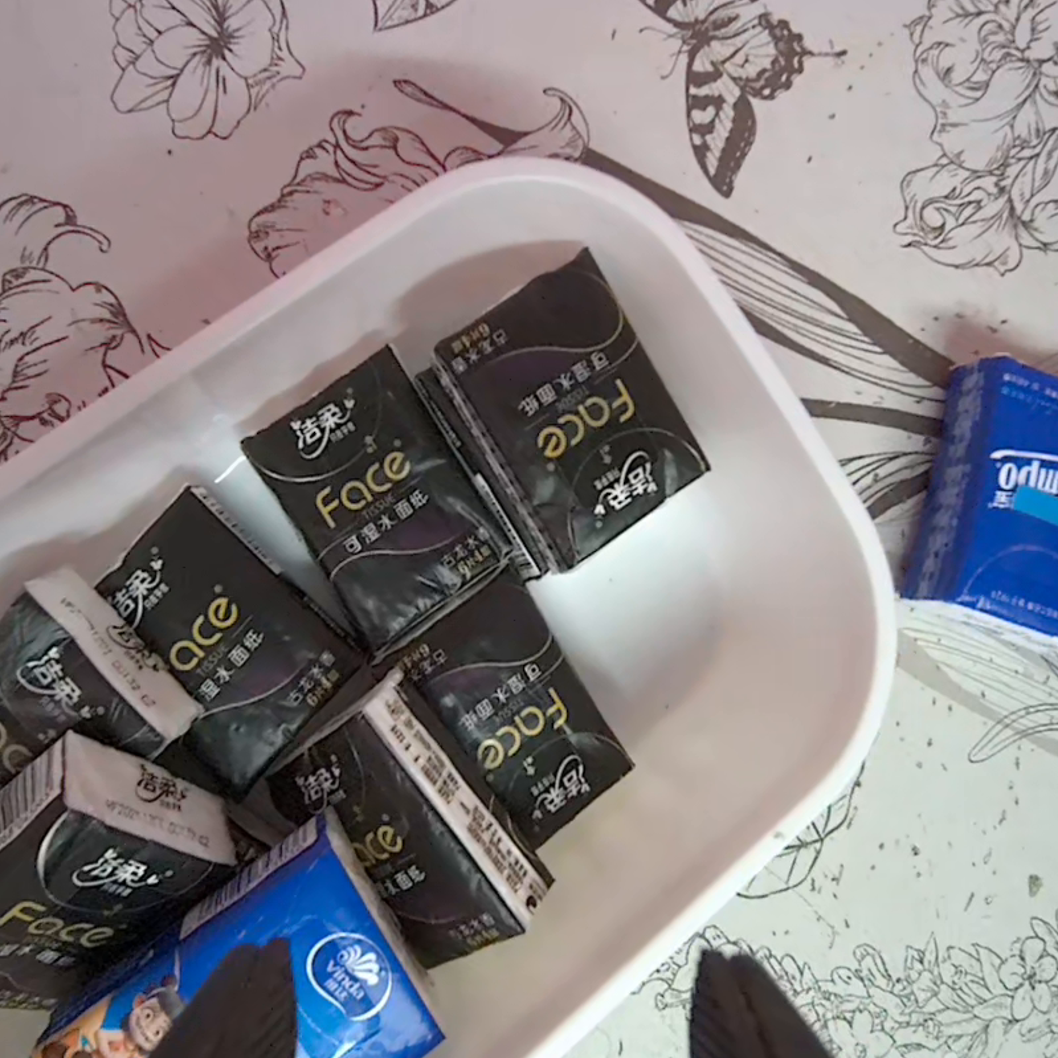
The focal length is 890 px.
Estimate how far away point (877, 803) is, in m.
0.28
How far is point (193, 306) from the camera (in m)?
0.26
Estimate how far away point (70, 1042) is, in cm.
18.8
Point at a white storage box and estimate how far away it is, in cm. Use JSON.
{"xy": [721, 624], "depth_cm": 26.7}
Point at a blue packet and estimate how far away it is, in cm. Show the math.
Position in the image: (1012, 547)
Edges: (998, 618), (1055, 377)
Apparent size = √((1055 − 998)² + (618 − 377)²) = 248 px
Actual size ≈ 7.1 cm
Distance = focal length × actual size ÷ apparent size = 890 × 7.1 ÷ 248 = 25.5 cm
